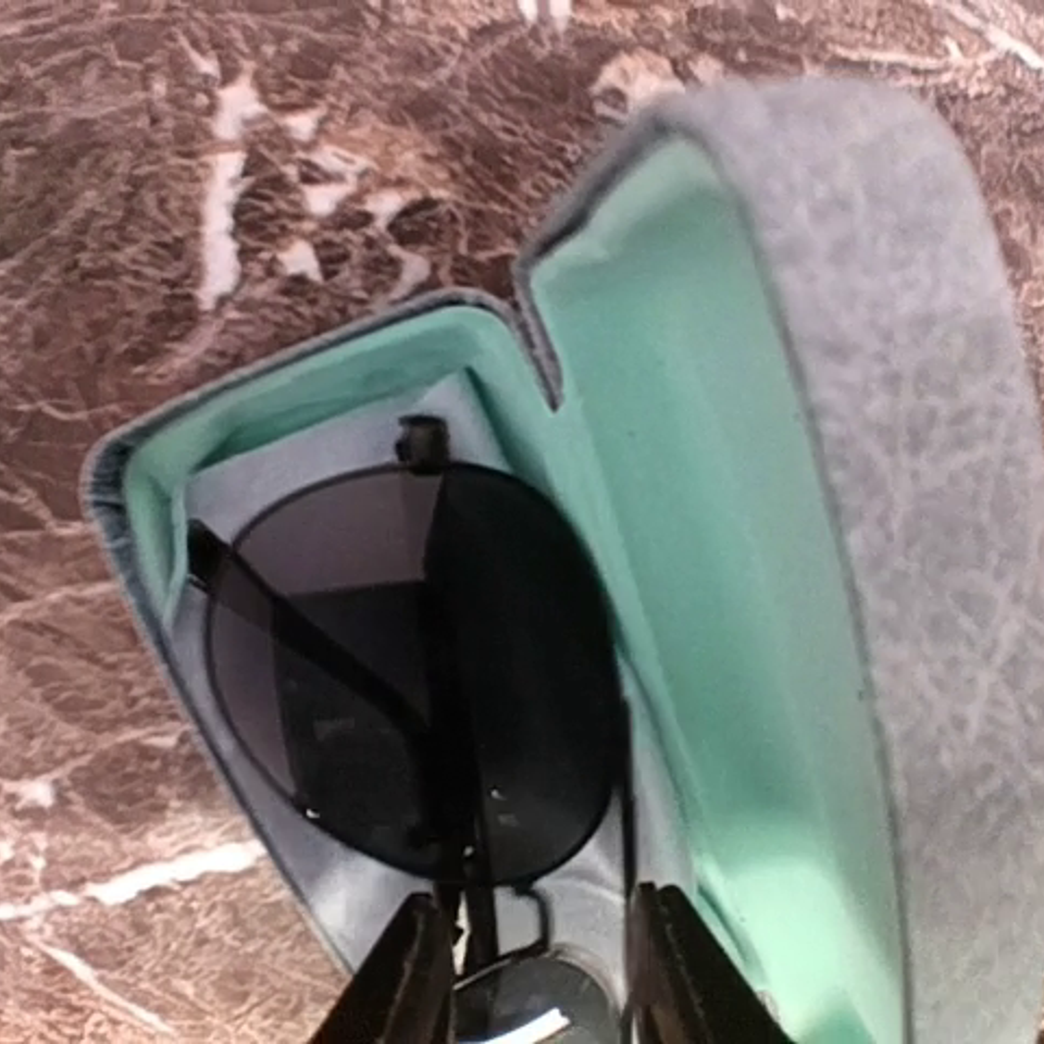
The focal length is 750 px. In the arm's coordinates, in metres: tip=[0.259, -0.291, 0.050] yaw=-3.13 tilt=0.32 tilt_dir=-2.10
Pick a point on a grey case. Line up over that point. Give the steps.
Grey case: pixel (318, 425)
Spot straight below the gripper: (525, 854)
Error right in the picture ≈ -0.028 m
Error up in the picture ≈ 0.066 m
Picture right, in the arm's axes = (cos(yaw), sin(yaw)) = (cos(-3.13), sin(-3.13)) = (-1.000, -0.012)
Picture up, in the arm's axes = (-sin(yaw), cos(yaw)) = (0.012, -1.000)
Move = error right * picture right + error up * picture up = -0.028 * (-1.000, -0.012) + 0.066 * (0.012, -1.000) = (0.029, -0.066) m
Goal = tip + move = (0.259, -0.291) + (0.029, -0.066) = (0.288, -0.357) m
Length of the move = sqrt(0.029^2 + (-0.066)^2) = 0.072 m
Lined up already (within 0.02 m)? 0.072 >= 0.02, so no
